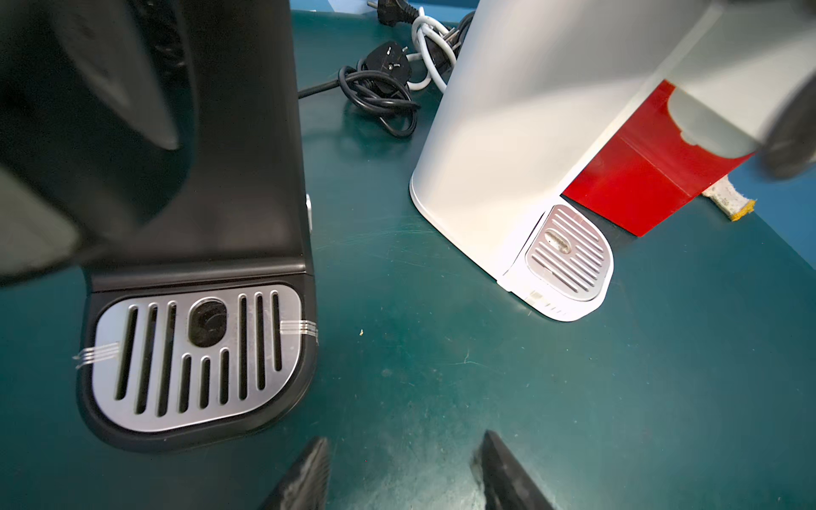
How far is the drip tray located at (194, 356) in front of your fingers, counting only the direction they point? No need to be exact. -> The drip tray located at (194, 356) is 5 centimeters ahead.
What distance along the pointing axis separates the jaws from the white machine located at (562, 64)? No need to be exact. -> Roughly 10 centimeters ahead of the tips.
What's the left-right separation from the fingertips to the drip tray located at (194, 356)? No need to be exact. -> 11 centimeters left to line up with the drip tray located at (194, 356).
